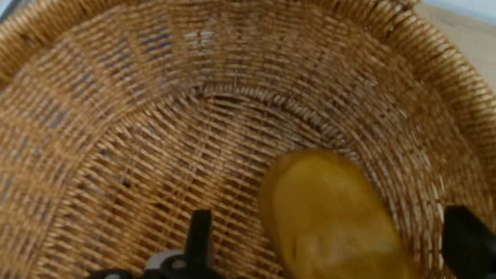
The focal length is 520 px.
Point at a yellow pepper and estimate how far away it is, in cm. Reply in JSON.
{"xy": [335, 228], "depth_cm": 22.1}
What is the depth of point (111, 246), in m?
0.278
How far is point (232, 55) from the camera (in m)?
0.282
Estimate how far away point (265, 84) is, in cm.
28.3
